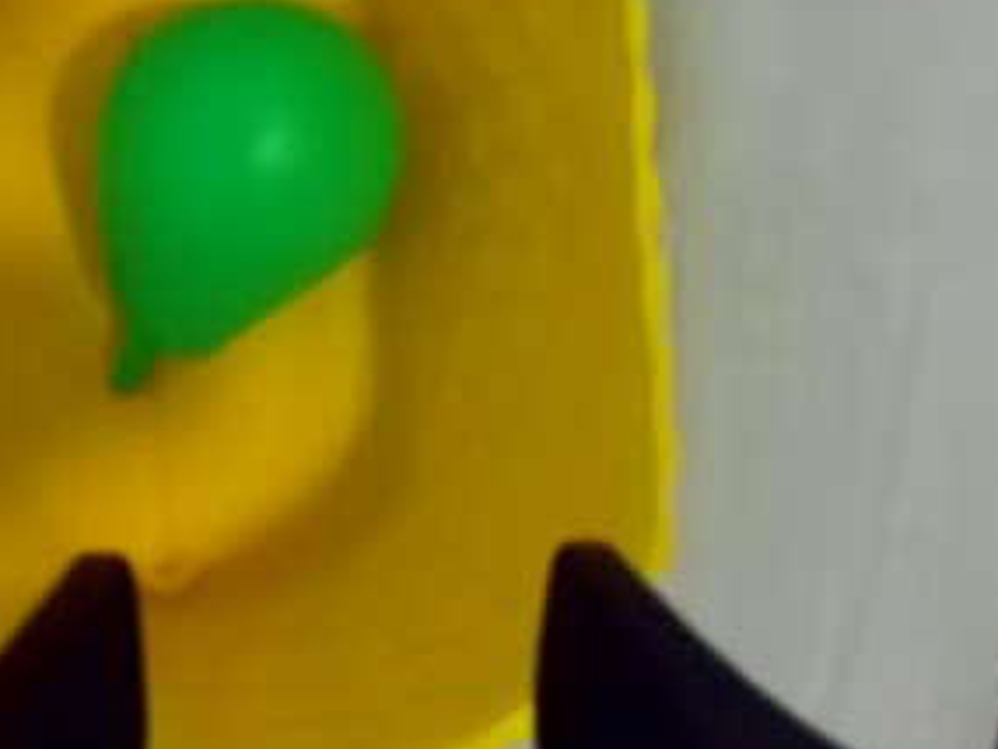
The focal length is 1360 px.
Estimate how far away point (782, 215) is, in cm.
34.9
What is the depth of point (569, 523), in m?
0.259
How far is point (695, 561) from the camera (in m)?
0.347
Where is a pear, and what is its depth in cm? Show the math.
Location: (243, 169)
Endpoints: (94, 202), (397, 171)
Apparent size = sqrt((397 - 94)**2 + (202 - 171)**2) = 305 px
Physical size ~ 6.5 cm
Depth = focal length * physical size / apparent size = 1360 * 6.5 / 305 = 29.0 cm
